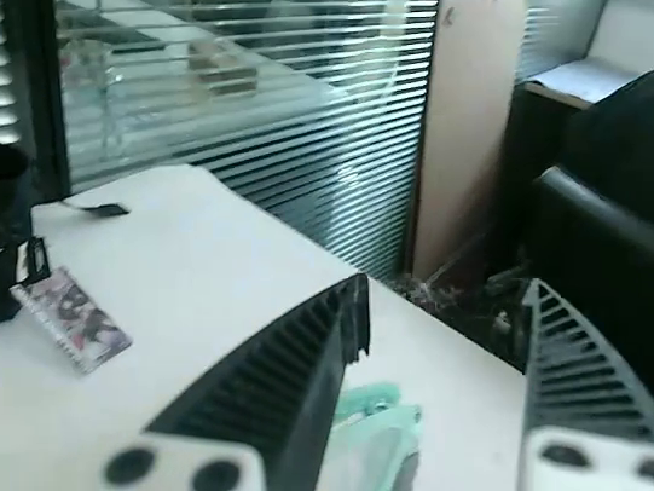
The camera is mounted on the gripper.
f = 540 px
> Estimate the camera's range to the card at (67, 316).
Approx. 0.478 metres.
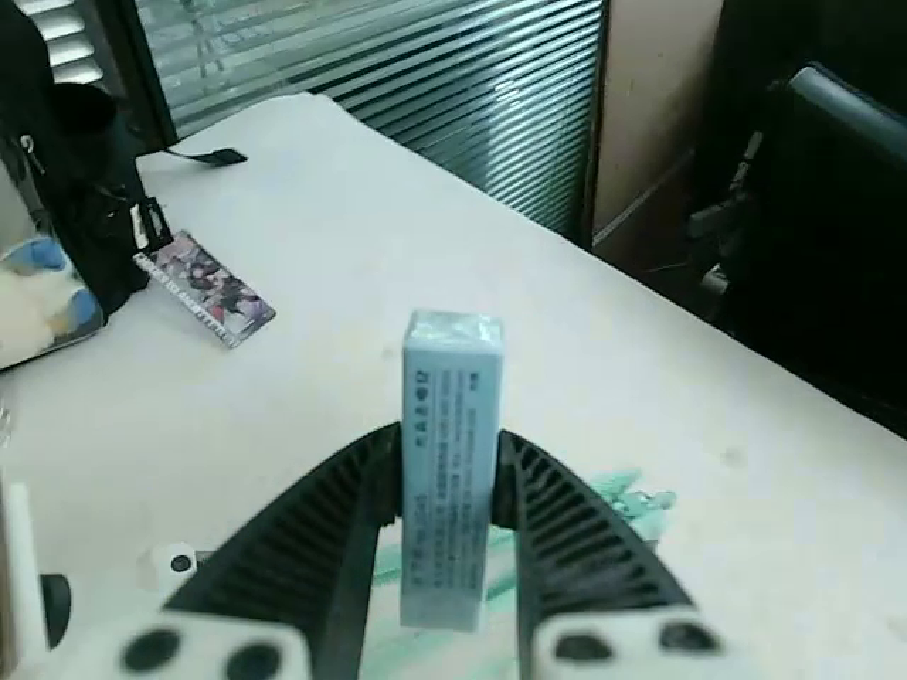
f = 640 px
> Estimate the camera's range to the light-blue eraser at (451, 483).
Approx. 0.128 metres.
